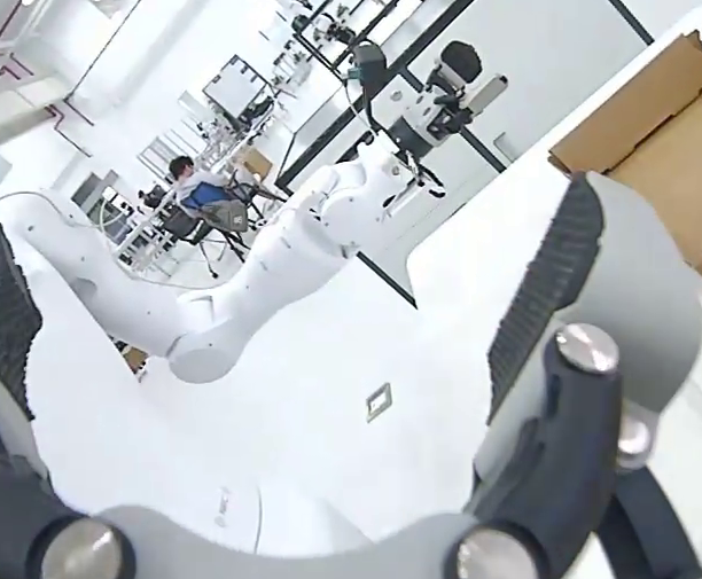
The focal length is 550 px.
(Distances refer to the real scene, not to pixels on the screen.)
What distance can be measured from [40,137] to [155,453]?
6.246m

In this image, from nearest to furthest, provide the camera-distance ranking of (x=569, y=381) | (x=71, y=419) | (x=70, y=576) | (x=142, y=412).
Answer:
(x=70, y=576) < (x=569, y=381) < (x=71, y=419) < (x=142, y=412)

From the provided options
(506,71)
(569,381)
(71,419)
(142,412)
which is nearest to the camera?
(569,381)

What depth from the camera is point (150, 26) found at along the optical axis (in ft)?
17.398

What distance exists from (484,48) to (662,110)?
0.424 meters

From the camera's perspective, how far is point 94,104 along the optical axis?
557.0 cm

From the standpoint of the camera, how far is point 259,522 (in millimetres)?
508

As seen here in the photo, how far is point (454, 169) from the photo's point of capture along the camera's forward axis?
1.114 m

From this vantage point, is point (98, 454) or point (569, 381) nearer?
point (569, 381)

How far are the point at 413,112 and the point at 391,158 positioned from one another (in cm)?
6.0

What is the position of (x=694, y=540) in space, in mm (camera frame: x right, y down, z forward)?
(218, 161, 390)

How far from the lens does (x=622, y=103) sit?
26.29 inches

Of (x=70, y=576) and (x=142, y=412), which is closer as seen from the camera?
(x=70, y=576)

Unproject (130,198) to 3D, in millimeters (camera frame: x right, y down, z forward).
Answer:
(-2444, -930, 5694)

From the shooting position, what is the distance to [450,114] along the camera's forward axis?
61.2 cm

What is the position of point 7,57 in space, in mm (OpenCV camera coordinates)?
(-3854, -2502, 5427)

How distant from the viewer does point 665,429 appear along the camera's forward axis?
0.450m

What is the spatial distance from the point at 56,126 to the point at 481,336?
6.219 metres

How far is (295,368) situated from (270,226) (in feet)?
7.337

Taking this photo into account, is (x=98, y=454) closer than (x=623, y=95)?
Yes

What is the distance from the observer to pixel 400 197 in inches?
27.01

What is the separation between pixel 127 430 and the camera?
0.464 metres

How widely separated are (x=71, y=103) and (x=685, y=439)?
6476 mm
